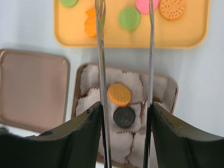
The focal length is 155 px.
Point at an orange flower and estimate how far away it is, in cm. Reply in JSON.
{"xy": [90, 24], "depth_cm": 30.4}
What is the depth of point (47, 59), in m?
0.347
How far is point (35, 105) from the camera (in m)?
0.365
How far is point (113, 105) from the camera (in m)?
0.309
